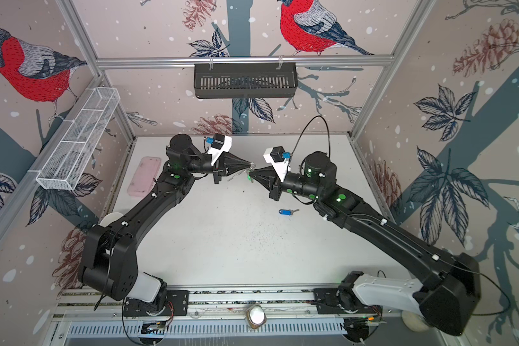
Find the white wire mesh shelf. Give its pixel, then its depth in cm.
(80, 140), 80.4 cm
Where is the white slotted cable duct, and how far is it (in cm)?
(307, 328), 70.3 cm
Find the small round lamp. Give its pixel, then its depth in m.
(256, 316), 0.629 m
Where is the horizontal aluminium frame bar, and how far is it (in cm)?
(366, 59), 95.4 cm
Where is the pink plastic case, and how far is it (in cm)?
(143, 178), 107.0 cm
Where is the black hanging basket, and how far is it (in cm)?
(247, 80), 108.8 cm
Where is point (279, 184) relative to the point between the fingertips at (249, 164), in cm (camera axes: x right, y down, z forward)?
7.4, 5.0, -6.0
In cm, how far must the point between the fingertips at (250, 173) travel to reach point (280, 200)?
11.8
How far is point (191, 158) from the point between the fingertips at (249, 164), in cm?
16.6
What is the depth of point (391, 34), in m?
0.89
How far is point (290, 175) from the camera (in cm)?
62.6
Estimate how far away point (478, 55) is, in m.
0.62
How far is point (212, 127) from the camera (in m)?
1.27
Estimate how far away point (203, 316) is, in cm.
72.6
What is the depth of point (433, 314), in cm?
42.9
